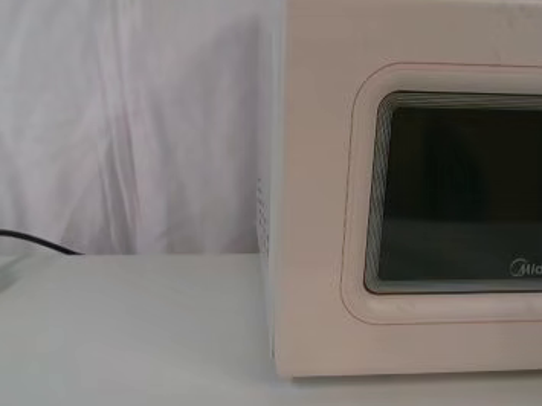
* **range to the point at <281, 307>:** 14.6 in
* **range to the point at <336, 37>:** 12.6 in
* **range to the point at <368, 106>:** 13.1 in
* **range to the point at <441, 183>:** 14.1 in
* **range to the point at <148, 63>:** 25.5 in
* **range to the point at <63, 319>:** 19.5 in
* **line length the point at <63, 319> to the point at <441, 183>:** 12.7 in
